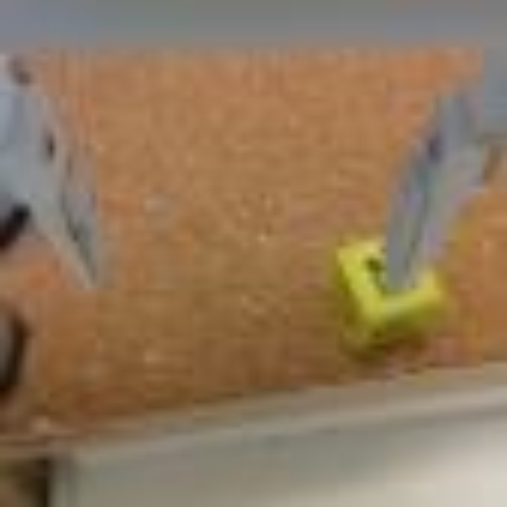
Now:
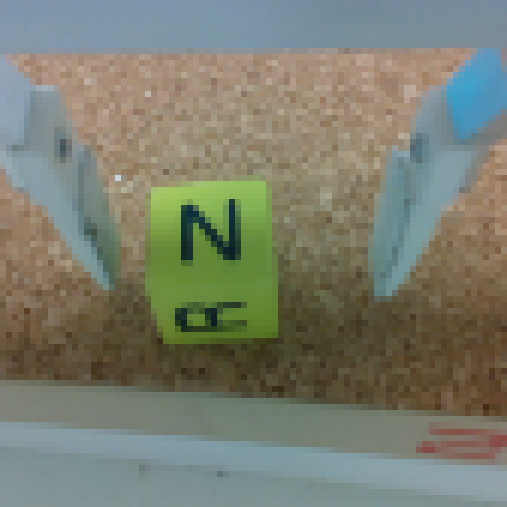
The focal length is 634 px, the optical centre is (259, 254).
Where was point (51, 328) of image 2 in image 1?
[270, 357]
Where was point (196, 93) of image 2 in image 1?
[288, 161]
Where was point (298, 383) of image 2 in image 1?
[446, 356]
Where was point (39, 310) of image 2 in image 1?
[255, 346]
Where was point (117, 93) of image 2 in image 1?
[229, 169]
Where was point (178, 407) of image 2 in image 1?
[364, 390]
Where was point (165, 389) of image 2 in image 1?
[365, 380]
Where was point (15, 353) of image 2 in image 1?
[253, 378]
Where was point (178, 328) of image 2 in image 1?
[370, 339]
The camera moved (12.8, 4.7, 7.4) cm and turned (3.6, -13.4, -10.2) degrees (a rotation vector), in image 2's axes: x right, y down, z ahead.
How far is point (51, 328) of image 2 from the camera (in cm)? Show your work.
Same point in image 1: (270, 357)
Lens distortion: small
Corrected for the turn = (270, 357) rotated by (-3.6, 13.4, 10.2) degrees = (399, 416)
Parallax in x = 399 - 51 = 348 px
Pixels from centre = 399 - 259 = 140 px
Depth = (focal length * move right - pixels from centre * move ahead) / parallax = (634 * 12.8 - 140 * 7.4) / 348 = (8115.2 - 1036) / 348 = 7079.2 / 348 = 20.3 cm
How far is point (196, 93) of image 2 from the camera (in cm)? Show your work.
Same point in image 1: (288, 161)
Lens distortion: small
Corrected for the turn = (288, 161) rotated by (-3.6, 13.4, 10.2) degrees = (453, 219)
Parallax in x = 453 - 196 = 257 px
Pixels from centre = 453 - 259 = 194 px
Depth = (focal length * move right - pixels from centre * move ahead) / parallax = (634 * 12.8 - 194 * 7.4) / 257 = (8115.2 - 1435.6) / 257 = 6679.6 / 257 = 26.0 cm
